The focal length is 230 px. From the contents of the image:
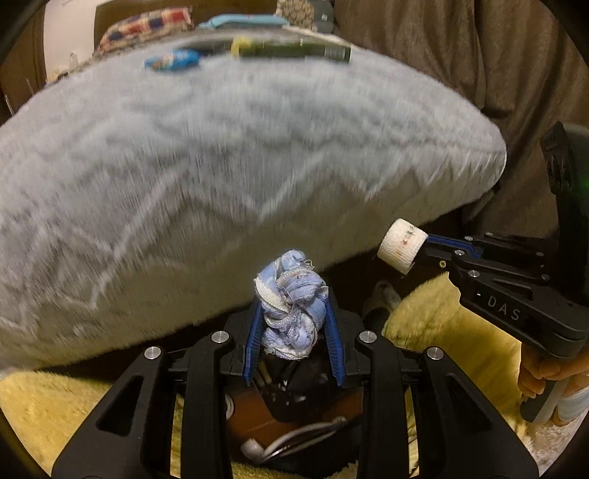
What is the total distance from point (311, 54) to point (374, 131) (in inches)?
7.29

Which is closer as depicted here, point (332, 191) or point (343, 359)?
point (343, 359)

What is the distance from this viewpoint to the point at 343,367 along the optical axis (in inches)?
2.51

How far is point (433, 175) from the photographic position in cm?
21.7

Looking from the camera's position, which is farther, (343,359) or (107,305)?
(107,305)

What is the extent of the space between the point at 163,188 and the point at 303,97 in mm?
113

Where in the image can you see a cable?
(280, 439)

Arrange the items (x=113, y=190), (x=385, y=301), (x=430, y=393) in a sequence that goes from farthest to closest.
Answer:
(x=385, y=301)
(x=113, y=190)
(x=430, y=393)

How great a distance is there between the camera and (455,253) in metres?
0.099

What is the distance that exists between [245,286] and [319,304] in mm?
118

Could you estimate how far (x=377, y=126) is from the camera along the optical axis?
0.165 metres

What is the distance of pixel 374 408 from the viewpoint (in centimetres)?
4.5

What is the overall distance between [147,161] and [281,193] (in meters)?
0.086

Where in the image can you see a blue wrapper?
(171, 60)

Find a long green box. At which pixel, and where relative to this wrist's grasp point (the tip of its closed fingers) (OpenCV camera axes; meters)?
(295, 50), offset (0.001, -0.268, 0.082)

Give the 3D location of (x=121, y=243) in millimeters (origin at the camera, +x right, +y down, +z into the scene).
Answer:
(-101, 3, 104)

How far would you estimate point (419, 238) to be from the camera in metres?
0.131

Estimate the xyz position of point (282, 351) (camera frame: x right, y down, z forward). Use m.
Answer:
(-0.006, 0.052, 0.095)

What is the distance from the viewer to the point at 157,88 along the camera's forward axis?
124mm

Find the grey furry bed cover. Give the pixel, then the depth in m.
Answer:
[240,154], 0.124 m

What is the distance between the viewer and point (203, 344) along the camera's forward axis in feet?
0.234
